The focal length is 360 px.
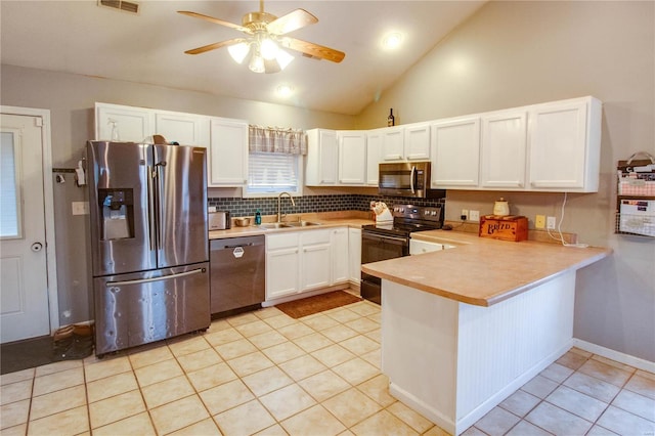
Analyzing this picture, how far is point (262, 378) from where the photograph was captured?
2660 mm

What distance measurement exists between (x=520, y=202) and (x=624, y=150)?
889 mm

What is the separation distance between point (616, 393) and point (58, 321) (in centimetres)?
458

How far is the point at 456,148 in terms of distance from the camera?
364cm

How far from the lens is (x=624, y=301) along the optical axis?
2883 mm

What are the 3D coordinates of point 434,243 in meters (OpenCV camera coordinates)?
(1.06, 0.25, 3.59)

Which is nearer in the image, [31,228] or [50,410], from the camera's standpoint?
[50,410]

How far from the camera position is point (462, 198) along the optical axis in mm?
3990

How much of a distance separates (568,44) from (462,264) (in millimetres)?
2218

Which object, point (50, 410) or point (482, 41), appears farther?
point (482, 41)

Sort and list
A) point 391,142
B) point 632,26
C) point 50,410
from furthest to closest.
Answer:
point 391,142 → point 632,26 → point 50,410

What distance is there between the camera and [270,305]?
13.6 ft

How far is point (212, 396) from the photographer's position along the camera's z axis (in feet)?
7.99

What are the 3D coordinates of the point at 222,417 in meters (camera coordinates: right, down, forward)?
(-0.65, 1.23, 2.23)

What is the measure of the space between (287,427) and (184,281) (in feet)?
5.56

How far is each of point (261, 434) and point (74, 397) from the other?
1.36 meters

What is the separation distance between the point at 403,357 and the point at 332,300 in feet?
6.90

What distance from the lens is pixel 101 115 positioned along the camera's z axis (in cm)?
322

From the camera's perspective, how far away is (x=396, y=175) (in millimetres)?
4250

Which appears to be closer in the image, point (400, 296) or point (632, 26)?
point (400, 296)

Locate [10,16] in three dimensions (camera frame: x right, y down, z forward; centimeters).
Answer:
(-234, -149, 267)

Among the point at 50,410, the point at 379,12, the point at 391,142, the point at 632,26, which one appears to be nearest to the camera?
the point at 50,410

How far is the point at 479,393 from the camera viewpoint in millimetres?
2193
